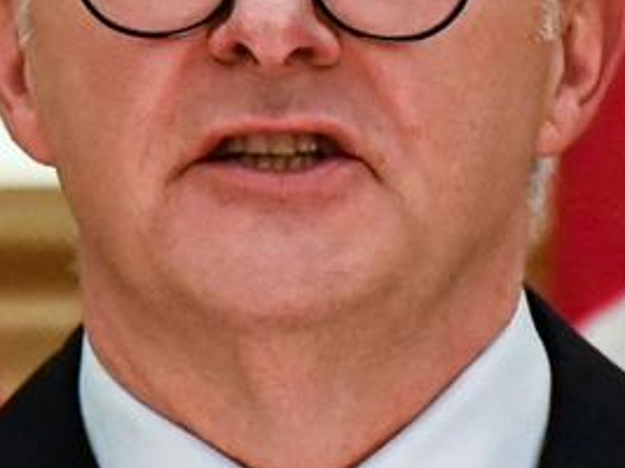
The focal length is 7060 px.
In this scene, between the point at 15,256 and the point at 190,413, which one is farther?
the point at 15,256

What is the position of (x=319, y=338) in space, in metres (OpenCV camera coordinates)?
(0.01, 0.08, 5.35)

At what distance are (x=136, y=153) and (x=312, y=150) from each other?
0.14m

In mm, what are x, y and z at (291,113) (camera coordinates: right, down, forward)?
(-15, -88, 5133)

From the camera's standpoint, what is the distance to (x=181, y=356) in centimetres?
543

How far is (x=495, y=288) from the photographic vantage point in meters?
5.51

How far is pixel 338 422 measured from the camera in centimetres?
541

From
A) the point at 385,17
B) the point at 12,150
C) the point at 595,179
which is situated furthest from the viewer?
the point at 12,150

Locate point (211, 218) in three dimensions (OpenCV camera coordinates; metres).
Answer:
(-0.07, -0.01, 5.23)

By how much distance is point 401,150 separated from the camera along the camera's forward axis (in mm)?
5222

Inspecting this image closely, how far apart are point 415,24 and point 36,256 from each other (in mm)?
4272

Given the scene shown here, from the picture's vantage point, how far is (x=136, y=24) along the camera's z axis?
5249 mm

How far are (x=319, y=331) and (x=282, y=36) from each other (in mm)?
325

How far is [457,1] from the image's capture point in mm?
5302

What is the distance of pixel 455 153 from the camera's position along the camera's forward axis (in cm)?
530

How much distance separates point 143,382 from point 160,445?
0.07 meters

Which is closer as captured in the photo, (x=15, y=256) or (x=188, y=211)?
(x=188, y=211)

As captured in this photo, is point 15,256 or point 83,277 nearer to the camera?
point 83,277

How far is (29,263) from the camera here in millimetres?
9484

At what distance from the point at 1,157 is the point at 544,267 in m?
0.90

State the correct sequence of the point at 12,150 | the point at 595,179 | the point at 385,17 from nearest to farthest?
the point at 385,17 → the point at 595,179 → the point at 12,150

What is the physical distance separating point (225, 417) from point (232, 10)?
1.45ft

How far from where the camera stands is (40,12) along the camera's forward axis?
5521 millimetres
